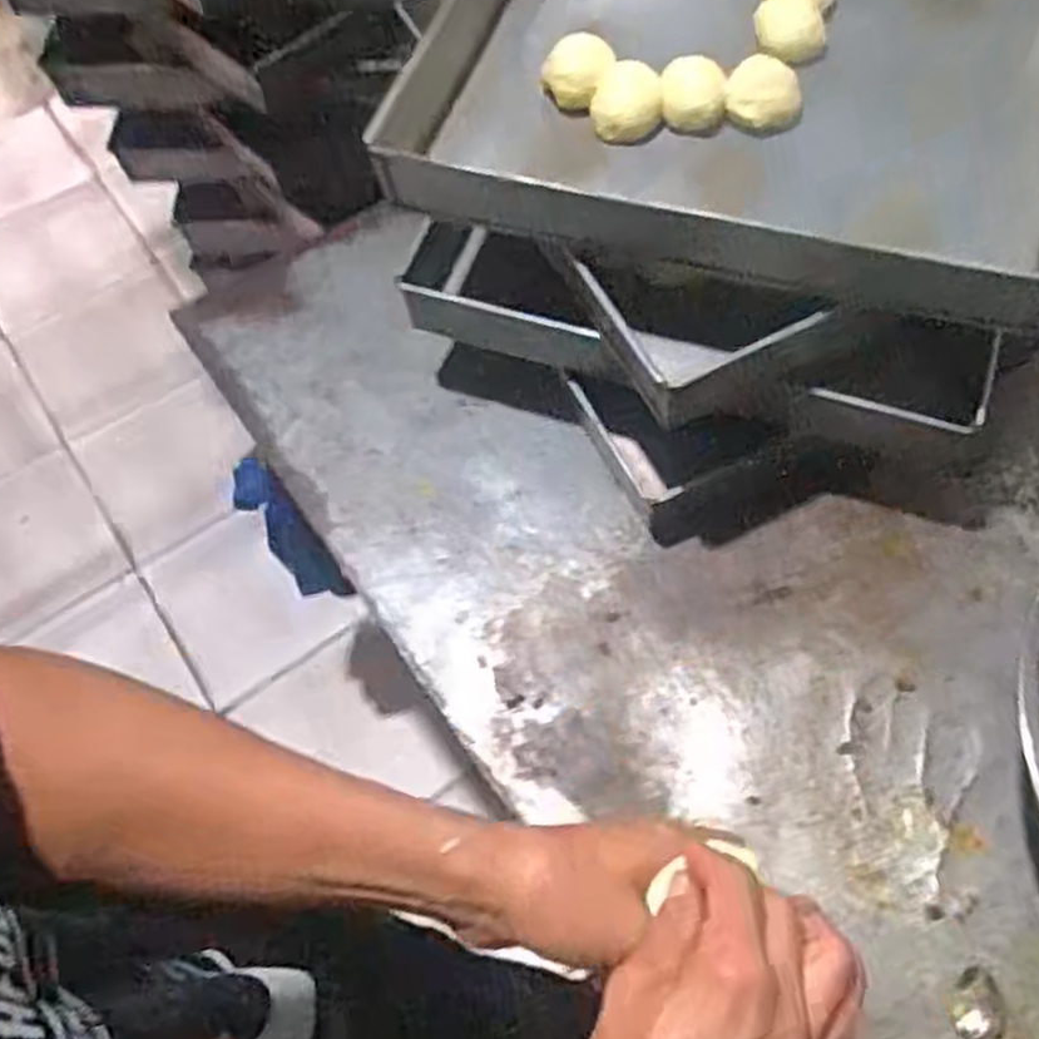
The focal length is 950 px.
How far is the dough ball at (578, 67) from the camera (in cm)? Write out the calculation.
Edge pixels: (595, 33), (554, 105)
Physical size ≈ 6.1 cm
Size in the image = √((595 − 554)² + (105 − 33)²) = 83 px
Distance = focal length × physical size ÷ size in the image = 950 × 6.1 ÷ 83 = 69.8 cm
